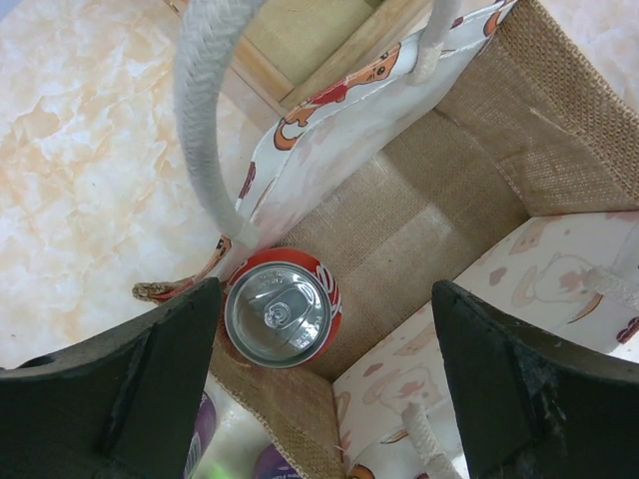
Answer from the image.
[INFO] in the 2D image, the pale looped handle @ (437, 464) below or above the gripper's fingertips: Below.
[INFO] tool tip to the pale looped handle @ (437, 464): 90 millimetres.
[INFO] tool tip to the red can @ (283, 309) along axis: 17 millimetres.
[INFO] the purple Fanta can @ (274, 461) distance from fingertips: 199 millimetres.
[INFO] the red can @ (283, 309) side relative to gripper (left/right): Left.
